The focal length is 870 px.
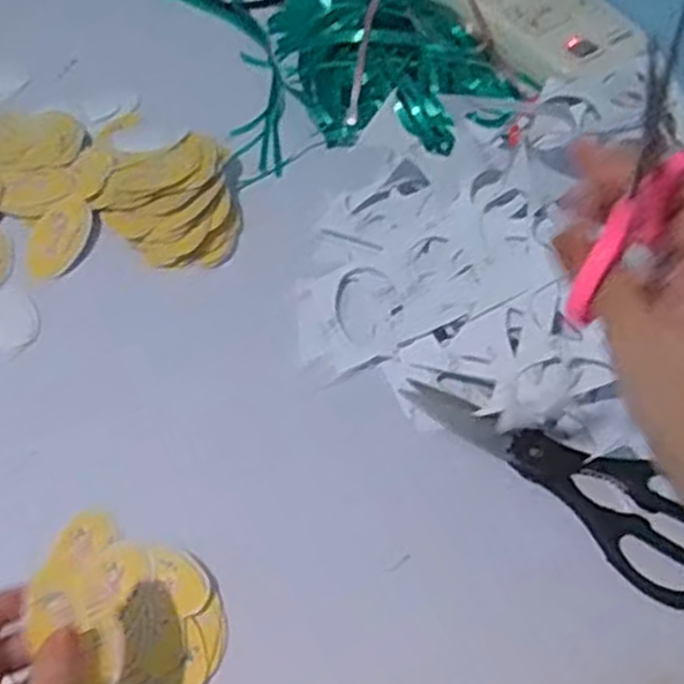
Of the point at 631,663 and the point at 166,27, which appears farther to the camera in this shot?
the point at 166,27

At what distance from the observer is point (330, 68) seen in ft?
2.288

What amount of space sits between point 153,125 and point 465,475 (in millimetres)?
368

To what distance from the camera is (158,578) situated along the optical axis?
0.452 m

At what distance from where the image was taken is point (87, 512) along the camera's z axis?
1.563 ft

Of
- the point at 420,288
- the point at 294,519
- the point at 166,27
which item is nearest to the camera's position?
the point at 294,519

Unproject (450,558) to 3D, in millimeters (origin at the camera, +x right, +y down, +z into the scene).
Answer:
(58, 117, 469)

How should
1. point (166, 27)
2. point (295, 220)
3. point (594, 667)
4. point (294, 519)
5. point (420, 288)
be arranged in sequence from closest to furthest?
point (594, 667) → point (294, 519) → point (420, 288) → point (295, 220) → point (166, 27)

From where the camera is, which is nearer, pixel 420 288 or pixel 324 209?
pixel 420 288

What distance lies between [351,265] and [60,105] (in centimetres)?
28.7

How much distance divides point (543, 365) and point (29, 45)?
510mm

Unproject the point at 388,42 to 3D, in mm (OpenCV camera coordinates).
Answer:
(34, -227, 683)

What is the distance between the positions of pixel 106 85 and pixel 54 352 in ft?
0.866

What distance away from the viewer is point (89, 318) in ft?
1.845

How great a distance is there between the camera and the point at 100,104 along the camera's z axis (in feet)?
2.265

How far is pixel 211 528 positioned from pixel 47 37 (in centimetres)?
47.2

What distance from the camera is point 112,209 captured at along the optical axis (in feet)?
1.995

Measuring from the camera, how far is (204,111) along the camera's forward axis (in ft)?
2.242

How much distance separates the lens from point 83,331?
55.7 cm

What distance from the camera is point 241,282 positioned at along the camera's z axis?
584 mm

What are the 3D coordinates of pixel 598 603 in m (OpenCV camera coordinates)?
(0.134, 0.138, 0.461)

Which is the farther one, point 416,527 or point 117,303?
point 117,303

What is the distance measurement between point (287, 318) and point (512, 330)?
14.2cm
